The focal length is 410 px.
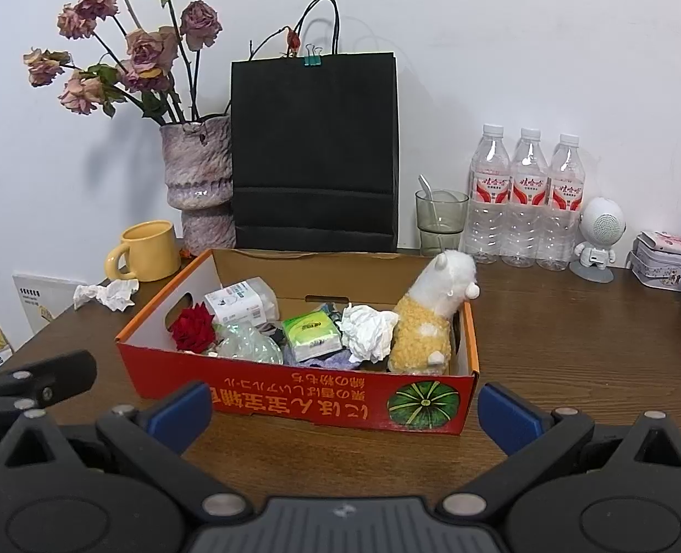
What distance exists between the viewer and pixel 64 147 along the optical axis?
0.821m

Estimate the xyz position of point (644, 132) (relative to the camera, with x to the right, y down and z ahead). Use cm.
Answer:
(52.6, -25.5, 53.1)

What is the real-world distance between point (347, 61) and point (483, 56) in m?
0.229

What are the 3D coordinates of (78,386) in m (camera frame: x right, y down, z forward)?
(-0.114, 0.047, 0.147)

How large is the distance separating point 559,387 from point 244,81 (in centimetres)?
59.3

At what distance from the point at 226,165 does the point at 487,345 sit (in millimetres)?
498

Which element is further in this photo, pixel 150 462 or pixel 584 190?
pixel 584 190

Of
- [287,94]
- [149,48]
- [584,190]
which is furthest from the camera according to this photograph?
[584,190]

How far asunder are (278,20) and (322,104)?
220 mm

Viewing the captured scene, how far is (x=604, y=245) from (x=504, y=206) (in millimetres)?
192

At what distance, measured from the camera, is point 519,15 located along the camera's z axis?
511 millimetres

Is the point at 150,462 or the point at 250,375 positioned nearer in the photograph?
the point at 150,462

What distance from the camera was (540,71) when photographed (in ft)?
1.790

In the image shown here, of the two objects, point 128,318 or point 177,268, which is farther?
point 177,268

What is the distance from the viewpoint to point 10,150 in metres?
0.866

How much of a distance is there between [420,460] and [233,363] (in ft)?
0.582

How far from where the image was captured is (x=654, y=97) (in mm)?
498

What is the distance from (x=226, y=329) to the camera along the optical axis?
0.393 m

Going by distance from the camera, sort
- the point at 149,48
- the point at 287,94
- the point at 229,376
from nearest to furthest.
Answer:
the point at 229,376, the point at 149,48, the point at 287,94

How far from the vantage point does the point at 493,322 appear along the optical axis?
1.651 feet

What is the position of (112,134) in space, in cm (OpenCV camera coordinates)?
(-51.3, -32.1, 77.9)

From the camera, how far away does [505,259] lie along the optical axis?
0.661 metres

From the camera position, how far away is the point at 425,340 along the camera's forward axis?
37.1 cm
